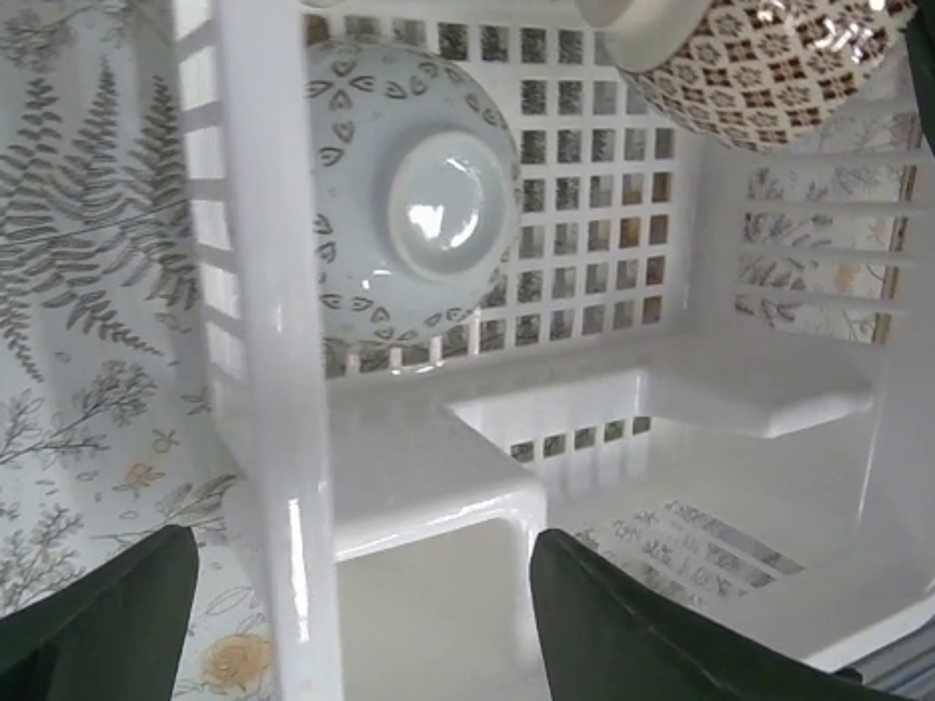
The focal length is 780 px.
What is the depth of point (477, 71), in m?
0.310
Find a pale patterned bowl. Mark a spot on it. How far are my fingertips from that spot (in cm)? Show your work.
Where the fingertips would meet: pixel (358, 538), depth: about 14.9 cm
Pale patterned bowl: pixel (417, 169), depth: about 25.0 cm
Ahead = object depth - fingertip depth = 25.0 - 14.9 = 10.1 cm
Right of the fingertips: about 1.6 cm
Down from the fingertips: about -10.6 cm
Straight-line distance = sqrt(ahead^2 + right^2 + down^2) = sqrt(10.1^2 + 1.6^2 + (-10.6)^2) = 14.7 cm
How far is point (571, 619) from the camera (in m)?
0.117
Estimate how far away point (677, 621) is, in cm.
9.6
